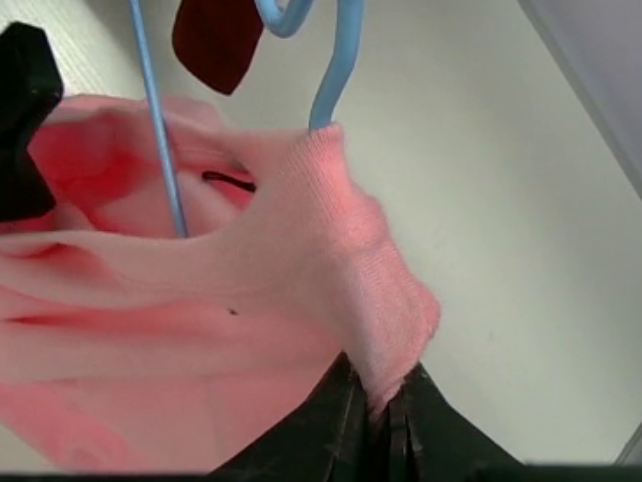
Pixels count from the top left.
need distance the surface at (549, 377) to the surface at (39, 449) Roughly 41 cm
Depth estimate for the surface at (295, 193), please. Roughly 13 cm
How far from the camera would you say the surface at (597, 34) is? Roughly 65 cm
